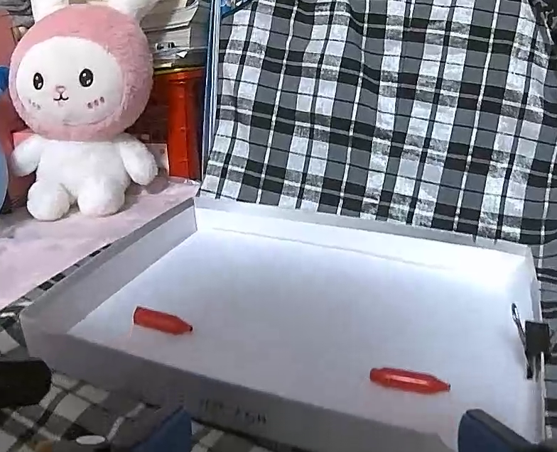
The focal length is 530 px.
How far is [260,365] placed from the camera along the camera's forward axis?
309 millimetres

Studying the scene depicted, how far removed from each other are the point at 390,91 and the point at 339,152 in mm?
81

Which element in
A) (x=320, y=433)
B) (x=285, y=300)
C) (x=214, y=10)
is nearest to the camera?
(x=320, y=433)

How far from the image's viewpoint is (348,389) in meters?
0.285

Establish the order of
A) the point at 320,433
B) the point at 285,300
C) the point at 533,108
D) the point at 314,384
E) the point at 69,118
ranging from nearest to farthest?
the point at 320,433 < the point at 314,384 < the point at 285,300 < the point at 533,108 < the point at 69,118

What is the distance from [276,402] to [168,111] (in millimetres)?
461

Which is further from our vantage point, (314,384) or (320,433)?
(314,384)

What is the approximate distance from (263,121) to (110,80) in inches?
6.50

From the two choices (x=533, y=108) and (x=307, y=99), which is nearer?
(x=533, y=108)

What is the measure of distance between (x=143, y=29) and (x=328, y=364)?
454mm

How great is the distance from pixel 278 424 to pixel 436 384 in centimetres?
9.5

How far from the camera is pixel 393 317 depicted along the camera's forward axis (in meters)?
0.351

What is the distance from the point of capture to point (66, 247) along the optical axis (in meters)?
0.477

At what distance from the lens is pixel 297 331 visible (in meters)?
0.340

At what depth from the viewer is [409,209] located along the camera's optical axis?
1.643 ft

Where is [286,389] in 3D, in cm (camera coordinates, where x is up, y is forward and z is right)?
(-9.1, 28.8, 0.4)

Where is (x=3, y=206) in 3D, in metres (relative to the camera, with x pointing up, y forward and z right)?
(0.031, 0.571, -0.327)

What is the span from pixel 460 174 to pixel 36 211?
1.467 ft

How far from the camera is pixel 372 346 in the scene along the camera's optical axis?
0.321 metres

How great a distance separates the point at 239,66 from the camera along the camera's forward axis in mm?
543

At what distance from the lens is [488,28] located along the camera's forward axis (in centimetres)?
46.6

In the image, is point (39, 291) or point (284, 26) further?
point (284, 26)

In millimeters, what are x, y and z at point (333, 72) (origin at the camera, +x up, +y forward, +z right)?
(155, 512, 52)
